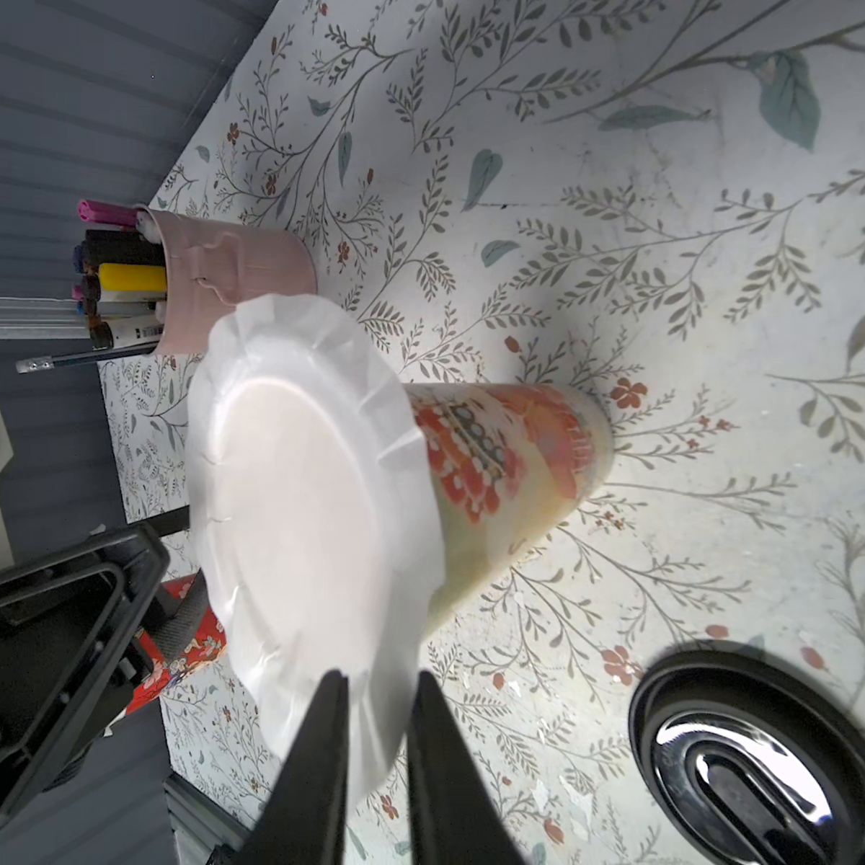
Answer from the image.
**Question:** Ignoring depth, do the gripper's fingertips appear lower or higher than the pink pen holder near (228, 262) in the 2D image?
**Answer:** Lower

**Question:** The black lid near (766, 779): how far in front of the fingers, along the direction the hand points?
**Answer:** ~5.1 centimeters

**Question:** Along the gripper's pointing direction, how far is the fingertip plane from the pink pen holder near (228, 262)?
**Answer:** ~27.3 centimeters

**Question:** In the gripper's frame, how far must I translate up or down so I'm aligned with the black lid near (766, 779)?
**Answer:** Down 11.4 centimeters

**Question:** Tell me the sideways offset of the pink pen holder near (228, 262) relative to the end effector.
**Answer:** Left 10.7 centimeters

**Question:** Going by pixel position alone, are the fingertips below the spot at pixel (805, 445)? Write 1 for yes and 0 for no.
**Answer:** 1

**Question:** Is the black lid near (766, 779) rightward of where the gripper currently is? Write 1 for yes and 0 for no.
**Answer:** 1

